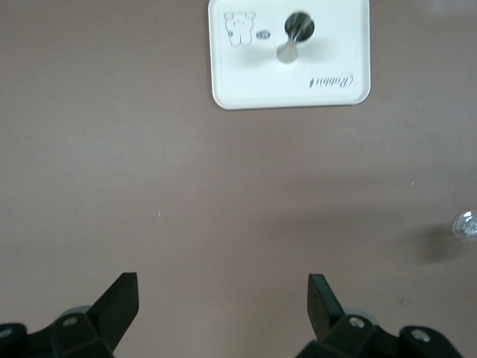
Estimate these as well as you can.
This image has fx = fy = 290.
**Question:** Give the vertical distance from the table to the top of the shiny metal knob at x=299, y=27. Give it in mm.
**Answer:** roughly 119 millimeters

